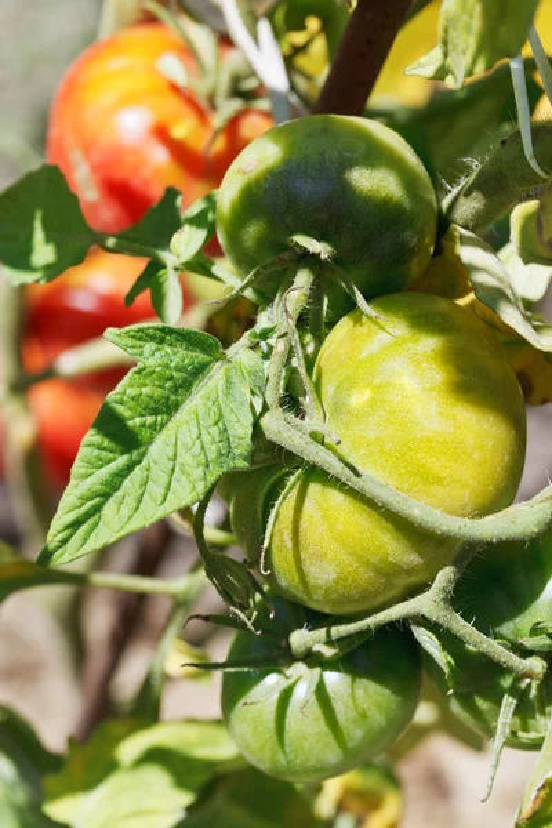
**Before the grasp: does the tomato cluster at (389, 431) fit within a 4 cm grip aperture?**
no

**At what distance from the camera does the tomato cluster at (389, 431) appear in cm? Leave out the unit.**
41.6

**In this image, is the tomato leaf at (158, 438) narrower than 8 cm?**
yes

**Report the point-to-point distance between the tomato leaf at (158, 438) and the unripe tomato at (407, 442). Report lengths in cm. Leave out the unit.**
6.8

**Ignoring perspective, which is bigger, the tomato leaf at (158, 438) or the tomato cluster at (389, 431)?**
tomato cluster

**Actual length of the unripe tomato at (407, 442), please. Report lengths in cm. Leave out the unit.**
9.1

